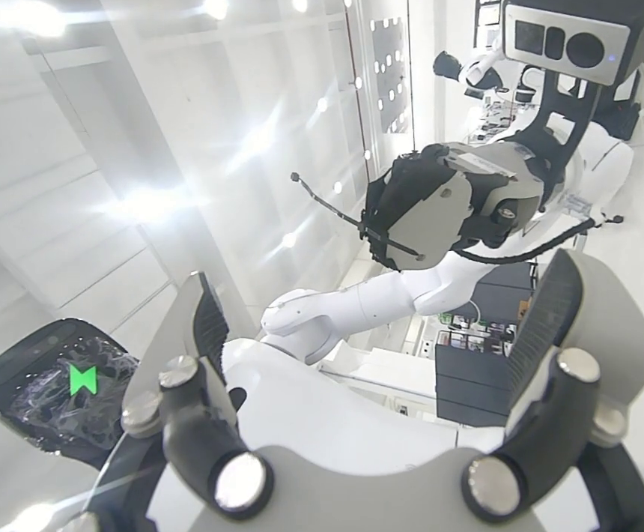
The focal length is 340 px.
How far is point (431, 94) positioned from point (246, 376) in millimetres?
7580

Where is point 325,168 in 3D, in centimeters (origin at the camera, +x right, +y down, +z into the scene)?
(12.1, -204.4, 694.2)

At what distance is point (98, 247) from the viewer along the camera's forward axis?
4576 millimetres

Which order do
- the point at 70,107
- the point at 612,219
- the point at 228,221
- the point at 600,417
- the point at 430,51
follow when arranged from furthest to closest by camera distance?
the point at 430,51 > the point at 228,221 > the point at 70,107 > the point at 612,219 > the point at 600,417

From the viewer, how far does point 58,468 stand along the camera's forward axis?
4377 mm

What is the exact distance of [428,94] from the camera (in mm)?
6585

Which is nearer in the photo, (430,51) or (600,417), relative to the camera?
(600,417)

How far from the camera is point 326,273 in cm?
750.3

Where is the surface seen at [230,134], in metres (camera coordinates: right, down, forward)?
(-1.363, -2.040, 5.283)

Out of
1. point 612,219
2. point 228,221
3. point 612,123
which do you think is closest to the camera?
point 612,123

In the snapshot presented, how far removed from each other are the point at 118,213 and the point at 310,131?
3.522 m

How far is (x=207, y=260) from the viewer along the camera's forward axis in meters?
5.725

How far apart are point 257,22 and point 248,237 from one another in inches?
133.34

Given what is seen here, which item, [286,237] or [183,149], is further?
[286,237]

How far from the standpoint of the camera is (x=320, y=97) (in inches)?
252.35

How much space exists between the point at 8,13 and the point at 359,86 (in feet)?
17.685

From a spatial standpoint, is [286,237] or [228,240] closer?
[228,240]

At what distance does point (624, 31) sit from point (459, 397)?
5.315m

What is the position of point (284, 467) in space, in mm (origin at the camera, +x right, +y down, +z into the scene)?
(-6, 38, 67)

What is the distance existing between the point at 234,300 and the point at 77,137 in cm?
305.3

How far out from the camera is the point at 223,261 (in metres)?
5.662

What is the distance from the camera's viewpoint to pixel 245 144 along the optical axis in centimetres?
549.9

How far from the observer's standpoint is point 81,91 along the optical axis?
4.185m
